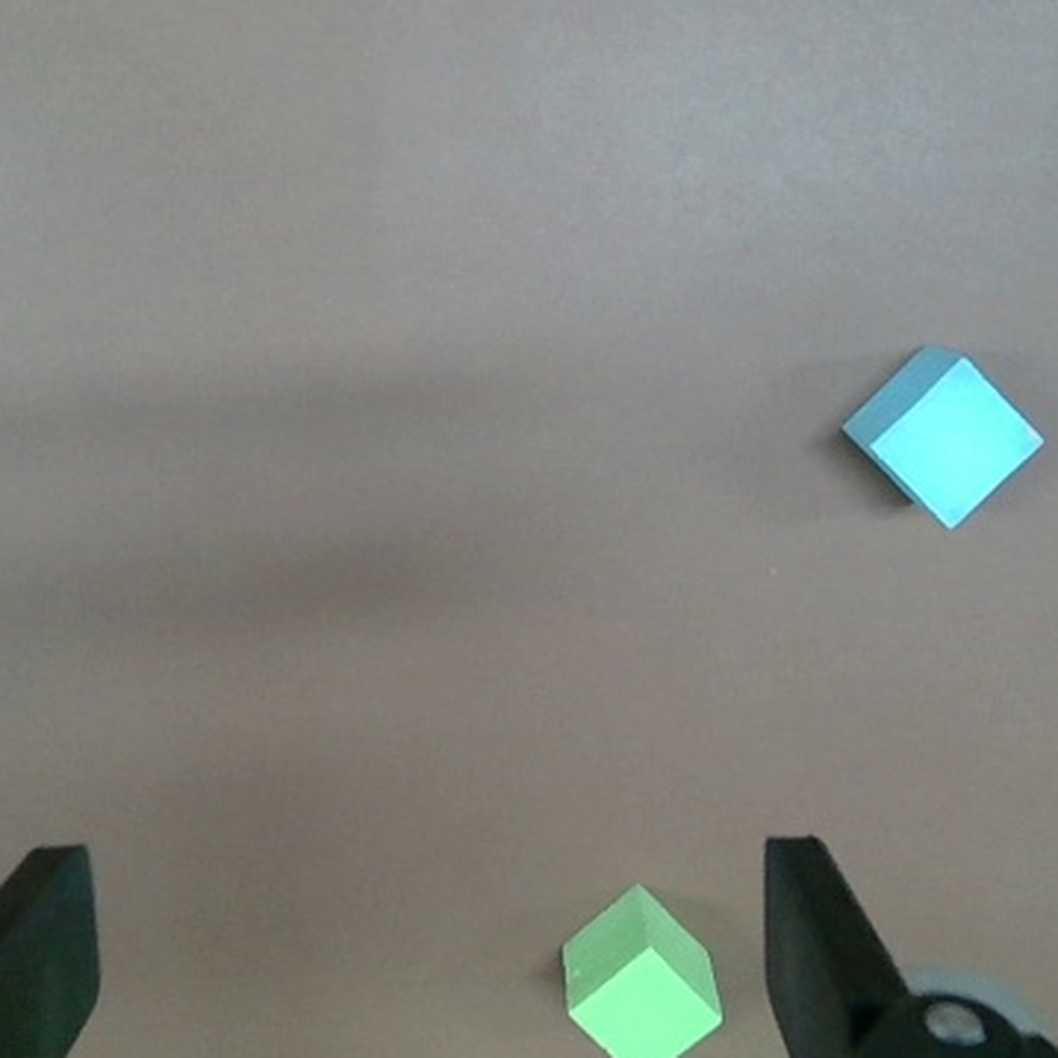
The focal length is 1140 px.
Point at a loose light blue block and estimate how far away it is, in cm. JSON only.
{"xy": [941, 440], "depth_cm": 53.9}
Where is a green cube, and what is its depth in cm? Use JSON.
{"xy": [640, 988], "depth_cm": 59.9}
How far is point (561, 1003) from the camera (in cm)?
66.8
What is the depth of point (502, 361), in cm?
60.0
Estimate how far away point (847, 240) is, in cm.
58.2
